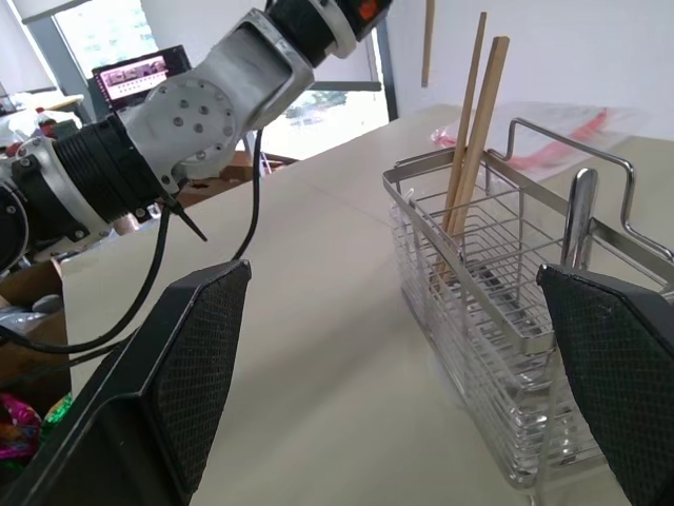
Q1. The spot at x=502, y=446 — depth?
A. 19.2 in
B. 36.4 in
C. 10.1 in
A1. C

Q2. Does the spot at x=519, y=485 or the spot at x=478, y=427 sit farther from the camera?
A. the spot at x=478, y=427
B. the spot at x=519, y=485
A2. A

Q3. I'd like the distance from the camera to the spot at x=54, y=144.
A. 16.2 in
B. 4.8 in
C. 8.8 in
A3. C

